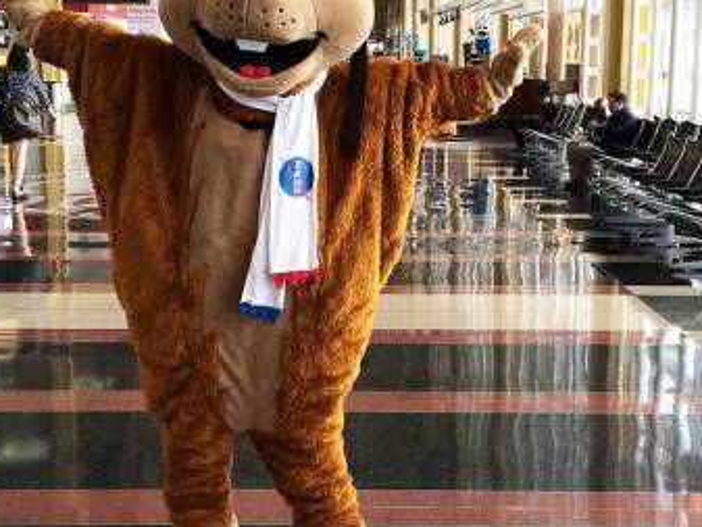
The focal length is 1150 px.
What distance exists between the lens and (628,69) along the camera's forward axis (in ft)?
65.5

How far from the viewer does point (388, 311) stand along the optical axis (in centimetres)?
703

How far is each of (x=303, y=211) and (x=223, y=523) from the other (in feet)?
3.29

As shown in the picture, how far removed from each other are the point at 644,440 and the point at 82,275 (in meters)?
4.63

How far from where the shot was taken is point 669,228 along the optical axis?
9.91 meters

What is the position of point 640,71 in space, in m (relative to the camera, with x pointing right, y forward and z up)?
(5.03, 19.94, 3.34)

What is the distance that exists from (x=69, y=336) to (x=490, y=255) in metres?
3.90

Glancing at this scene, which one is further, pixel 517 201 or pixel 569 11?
pixel 569 11

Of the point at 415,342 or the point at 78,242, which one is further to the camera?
the point at 78,242

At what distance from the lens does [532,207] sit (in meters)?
12.3

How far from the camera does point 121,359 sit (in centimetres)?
578

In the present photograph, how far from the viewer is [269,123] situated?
2.96 meters

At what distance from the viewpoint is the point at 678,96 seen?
18.1m

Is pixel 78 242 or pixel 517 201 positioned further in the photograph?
pixel 517 201

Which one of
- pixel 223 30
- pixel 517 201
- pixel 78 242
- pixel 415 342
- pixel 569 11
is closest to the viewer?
pixel 223 30

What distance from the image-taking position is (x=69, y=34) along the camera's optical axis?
124 inches

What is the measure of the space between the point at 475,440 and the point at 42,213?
773 cm

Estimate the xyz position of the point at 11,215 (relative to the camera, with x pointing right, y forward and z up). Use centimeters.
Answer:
(-333, 1122, 47)

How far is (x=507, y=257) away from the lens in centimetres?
902

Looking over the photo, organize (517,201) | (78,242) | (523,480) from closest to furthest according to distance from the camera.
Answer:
(523,480) < (78,242) < (517,201)

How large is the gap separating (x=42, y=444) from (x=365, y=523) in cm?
149

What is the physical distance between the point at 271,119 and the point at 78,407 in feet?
8.10

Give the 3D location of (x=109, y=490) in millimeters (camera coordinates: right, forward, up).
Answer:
(-846, 4037, -793)
